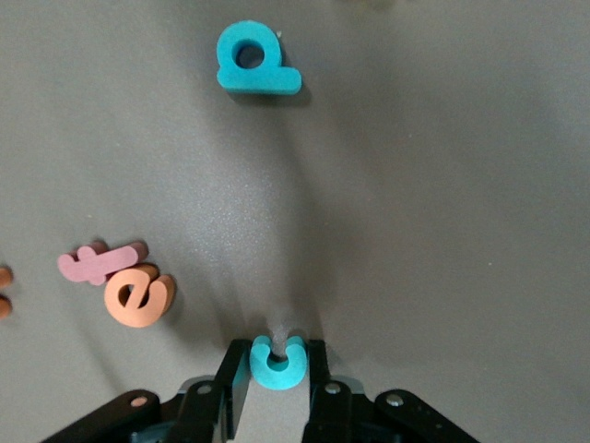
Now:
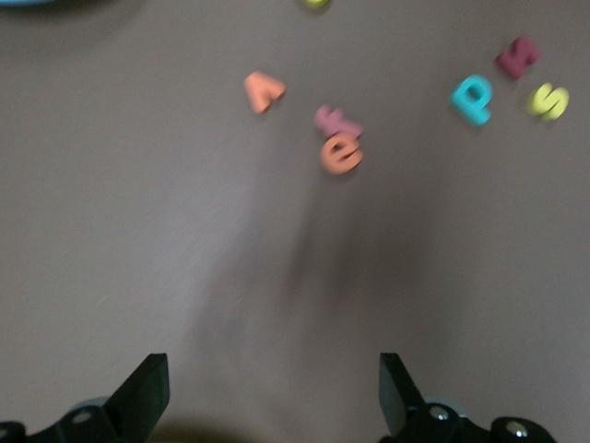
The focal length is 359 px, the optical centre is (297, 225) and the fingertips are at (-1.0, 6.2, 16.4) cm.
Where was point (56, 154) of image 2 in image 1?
out of view
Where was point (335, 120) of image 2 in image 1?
[91, 263]
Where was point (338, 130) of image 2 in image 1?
[107, 273]
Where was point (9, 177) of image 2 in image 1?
out of view
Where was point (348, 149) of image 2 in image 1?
[138, 287]
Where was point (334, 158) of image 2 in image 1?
[133, 306]
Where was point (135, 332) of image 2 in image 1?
out of view
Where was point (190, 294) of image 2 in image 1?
out of view
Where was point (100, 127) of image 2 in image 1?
out of view
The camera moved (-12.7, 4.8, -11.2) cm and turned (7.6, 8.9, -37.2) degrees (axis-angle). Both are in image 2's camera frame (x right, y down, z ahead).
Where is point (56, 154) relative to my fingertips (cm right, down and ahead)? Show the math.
Match in image 1: out of view, so can't triangulate
Depth by eye ≈ 24.2 cm
Right of the camera ≈ -16.5 cm
Down from the camera ≈ -4.9 cm
Offset = (right, down, depth) - fingertips = (-16.5, -4.9, 24.2) - (-1.0, 6.2, 16.4) = (-15.5, -11.1, 7.8) cm
If I closed now, would that point be between the fingertips? no
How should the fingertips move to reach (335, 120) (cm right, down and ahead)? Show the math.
Match in image 1: (91, 263)
Lens distortion: small
Corrected for the turn = (91, 263) rotated by (-7.6, -8.9, 37.2) degrees = (19, 148)
Disparity in x = 19 - 335 = -316 px
Pixels from centre = 19 - 297 = -278 px
Depth = (focal length * move right - pixels from centre * move ahead) / disparity = (359 * (-12.7) - (-278) * (-11.2)) / (-316) = (-4559.3 - 3113.6) / (-316) = -7672.9 / (-316) = 24.3 cm
Right of the camera = (x - centre x) * depth / focal length = (335 - 297) * 24.3 / 359 = 2.6 cm
Down from the camera = (y - centre y) * depth / focal length = (120 - 225) * 24.3 / 359 = -7.1 cm
Offset = (right, down, depth) - fingertips = (2.6, -7.1, 24.3) - (-1.0, 6.2, 16.4) = (3.6, -13.3, 7.9) cm
If I closed now, would that point be between the fingertips? no
